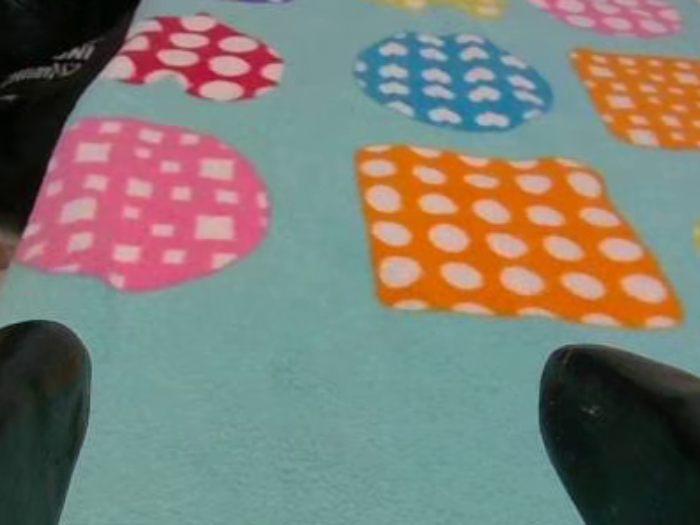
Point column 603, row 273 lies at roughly 35.3 cm from the camera.
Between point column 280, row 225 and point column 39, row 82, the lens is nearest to point column 280, row 225.
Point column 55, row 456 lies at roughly 8.5 cm from the camera.
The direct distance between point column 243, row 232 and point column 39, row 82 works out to 65.7 cm.
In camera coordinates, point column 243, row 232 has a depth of 33.7 cm.
